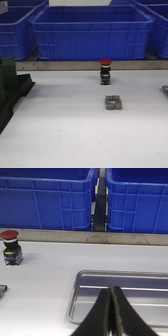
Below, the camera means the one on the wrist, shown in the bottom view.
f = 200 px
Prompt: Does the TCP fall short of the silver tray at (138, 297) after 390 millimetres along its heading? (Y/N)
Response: N

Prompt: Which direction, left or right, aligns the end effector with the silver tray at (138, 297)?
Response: right

